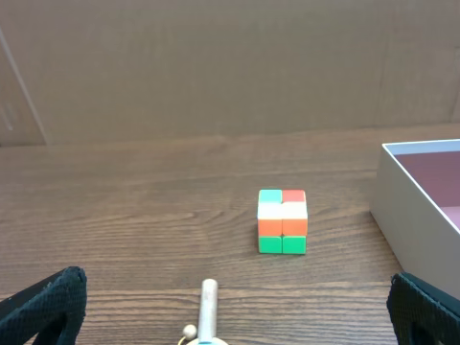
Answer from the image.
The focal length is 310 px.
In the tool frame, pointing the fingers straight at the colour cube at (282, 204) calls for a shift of 4 cm to the right and 10 cm down.
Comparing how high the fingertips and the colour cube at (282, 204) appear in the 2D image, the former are lower.
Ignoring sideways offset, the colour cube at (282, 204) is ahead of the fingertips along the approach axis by 20 cm.
